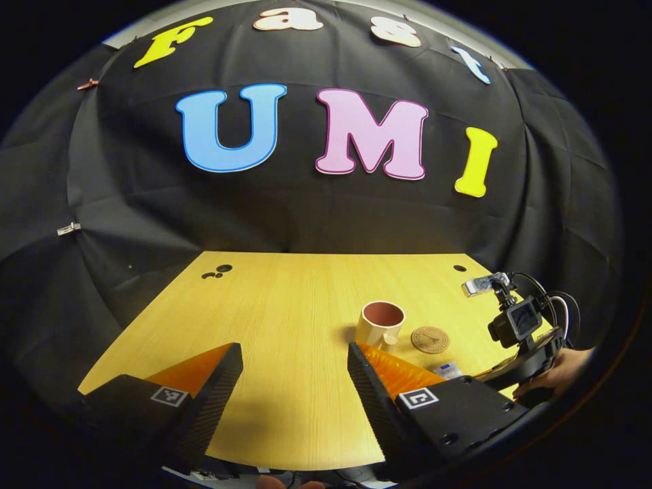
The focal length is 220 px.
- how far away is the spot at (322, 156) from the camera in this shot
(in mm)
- about 597 mm
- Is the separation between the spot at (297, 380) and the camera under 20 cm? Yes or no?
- no
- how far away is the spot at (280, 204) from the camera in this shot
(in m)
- about 0.663 m
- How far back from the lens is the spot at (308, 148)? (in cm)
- about 58.2 cm
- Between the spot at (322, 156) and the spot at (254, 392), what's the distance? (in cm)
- about 66.2 cm
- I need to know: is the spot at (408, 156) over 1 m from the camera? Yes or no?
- no
